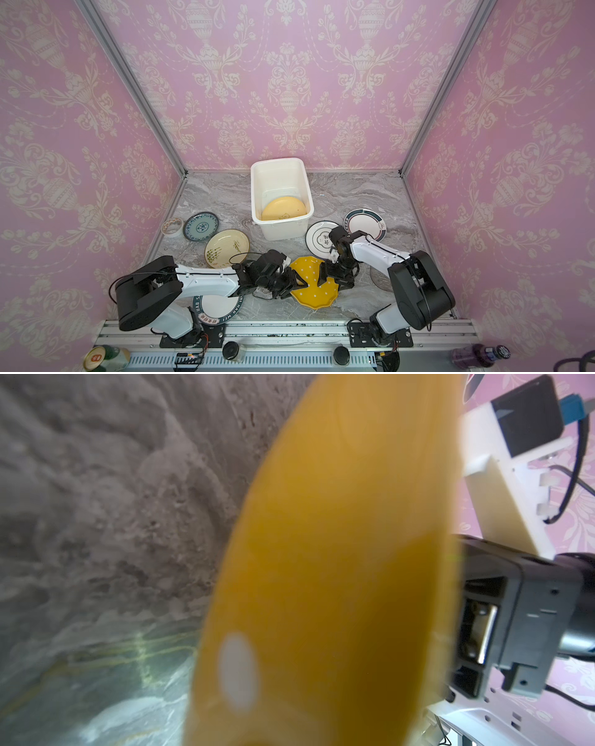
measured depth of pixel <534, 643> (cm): 9.8
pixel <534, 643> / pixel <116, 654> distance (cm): 17.5
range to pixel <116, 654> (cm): 6.9
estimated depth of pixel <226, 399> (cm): 6.1
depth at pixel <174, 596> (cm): 7.7
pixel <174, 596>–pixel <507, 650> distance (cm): 15.0
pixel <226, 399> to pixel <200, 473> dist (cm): 2.1
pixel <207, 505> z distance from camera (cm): 7.2
